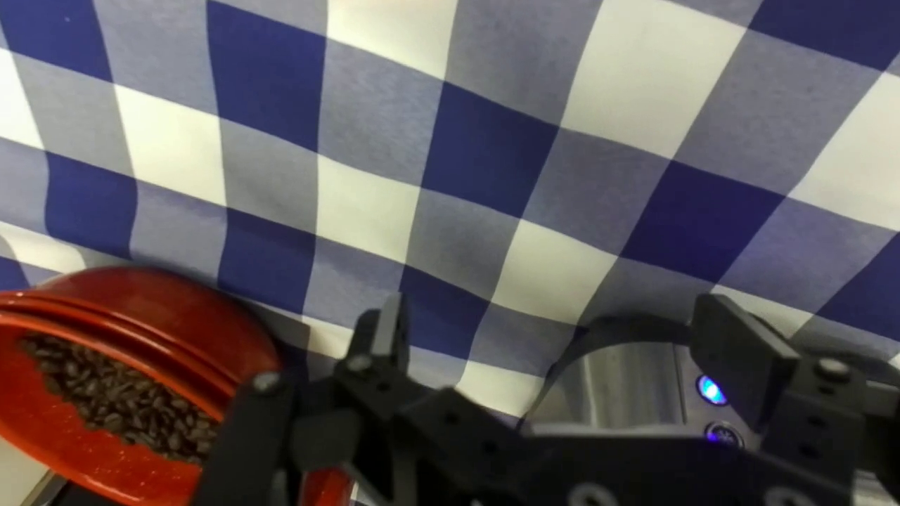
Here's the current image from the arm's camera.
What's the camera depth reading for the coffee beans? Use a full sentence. In camera coordinates, the coffee beans has a depth of 27 cm.
